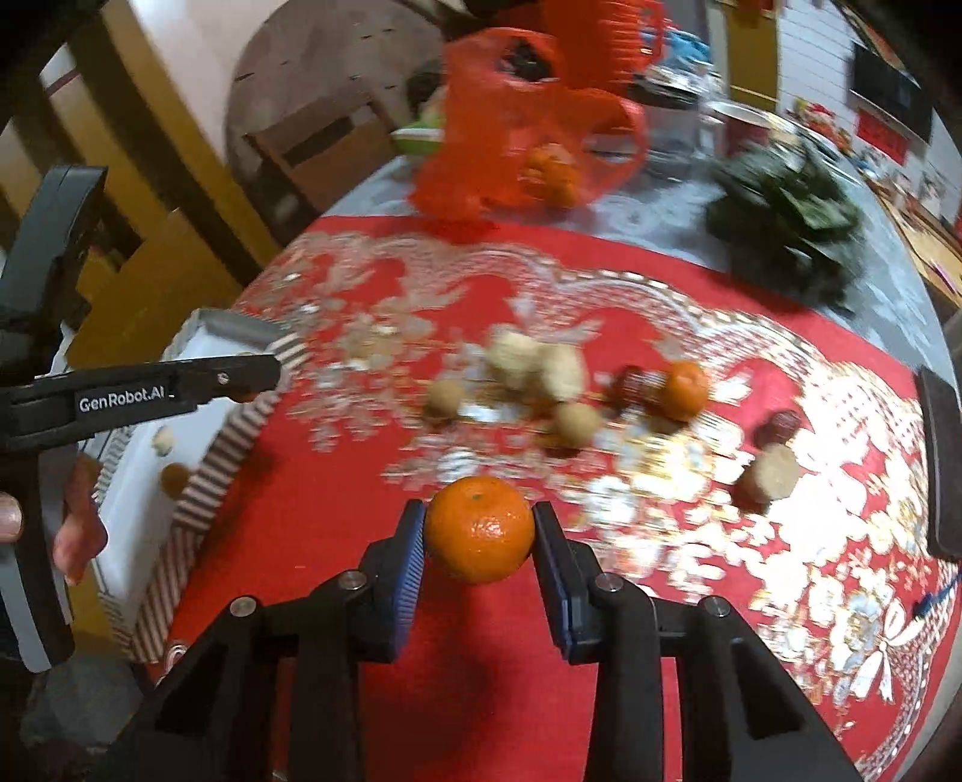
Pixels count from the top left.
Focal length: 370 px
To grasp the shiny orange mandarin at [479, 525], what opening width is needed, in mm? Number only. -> 34
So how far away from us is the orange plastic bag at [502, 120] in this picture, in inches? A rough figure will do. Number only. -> 8
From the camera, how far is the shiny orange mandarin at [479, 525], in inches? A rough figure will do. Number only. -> 4
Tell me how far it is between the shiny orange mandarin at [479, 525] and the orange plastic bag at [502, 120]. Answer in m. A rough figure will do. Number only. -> 0.26
